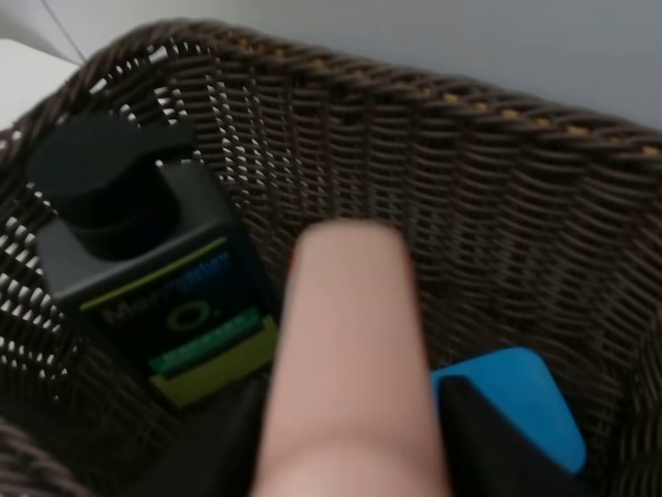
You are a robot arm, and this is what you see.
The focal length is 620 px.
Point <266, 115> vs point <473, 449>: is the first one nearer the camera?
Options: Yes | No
No
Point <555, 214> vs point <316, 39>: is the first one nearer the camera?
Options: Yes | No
Yes
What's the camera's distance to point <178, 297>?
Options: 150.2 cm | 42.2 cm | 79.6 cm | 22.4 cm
22.4 cm
